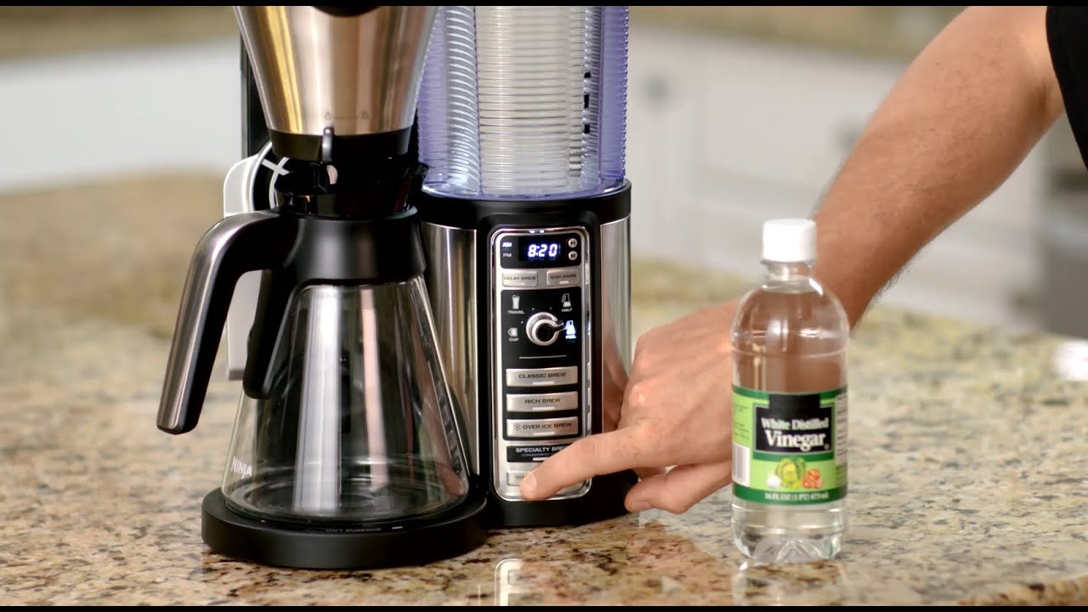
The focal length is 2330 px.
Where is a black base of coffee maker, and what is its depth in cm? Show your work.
Pixel: (341, 539)
Endpoints: (204, 537), (484, 539)
Span in pixels = √((484 − 204)² + (539 − 537)²) = 280 px
Real span ≈ 16.2 cm
Distance = focal length × real span ÷ span in pixels = 2330 × 16.2 ÷ 280 = 134.8 cm
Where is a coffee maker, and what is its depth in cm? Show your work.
Pixel: (327, 307)
Endpoints: (314, 7), (337, 564)
Span in pixels = √((337 − 314)² + (564 − 7)²) = 557 px
Real span ≈ 32.1 cm
Distance = focal length × real span ÷ span in pixels = 2330 × 32.1 ÷ 557 = 134.3 cm
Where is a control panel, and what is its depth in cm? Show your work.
Pixel: (537, 351)
Endpoints: (518, 499), (546, 229)
Span in pixels = √((546 − 518)² + (499 − 229)²) = 271 px
Real span ≈ 16.1 cm
Distance = focal length × real span ÷ span in pixels = 2330 × 16.1 ÷ 271 = 138.4 cm
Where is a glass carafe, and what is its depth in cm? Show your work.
Pixel: (349, 414)
Endpoints: (303, 521), (416, 277)
Span in pixels = √((416 − 303)² + (521 − 277)²) = 269 px
Real span ≈ 15.6 cm
Distance = focal length × real span ÷ span in pixels = 2330 × 15.6 ÷ 269 = 135.1 cm
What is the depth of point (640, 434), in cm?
137.3
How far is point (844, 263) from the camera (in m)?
1.42
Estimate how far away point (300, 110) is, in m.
1.30
